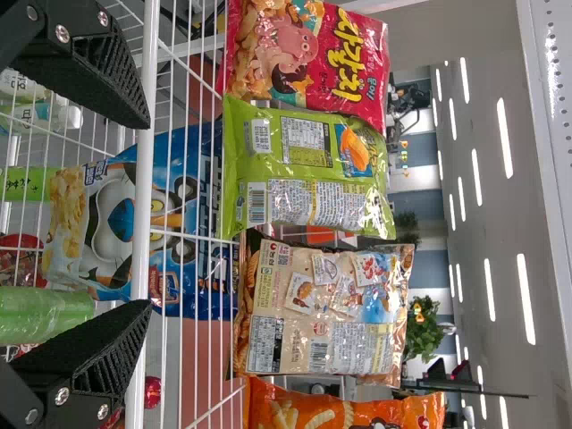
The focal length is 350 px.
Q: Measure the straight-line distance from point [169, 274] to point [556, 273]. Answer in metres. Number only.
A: 0.459
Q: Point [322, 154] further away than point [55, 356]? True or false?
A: True
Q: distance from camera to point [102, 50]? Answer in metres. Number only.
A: 0.115
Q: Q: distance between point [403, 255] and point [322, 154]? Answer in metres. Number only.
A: 0.159
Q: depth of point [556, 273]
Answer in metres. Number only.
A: 0.396
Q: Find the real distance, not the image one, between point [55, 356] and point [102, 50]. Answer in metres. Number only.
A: 0.094
